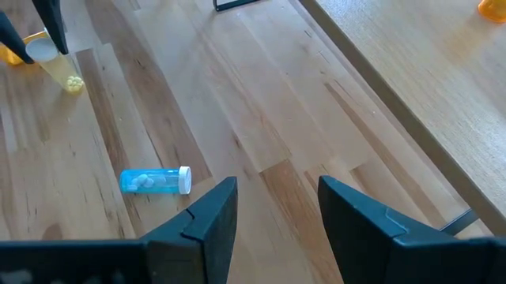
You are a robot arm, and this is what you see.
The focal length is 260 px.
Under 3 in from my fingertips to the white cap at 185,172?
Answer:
No.
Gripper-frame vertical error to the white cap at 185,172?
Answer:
Down by 2.2 in.
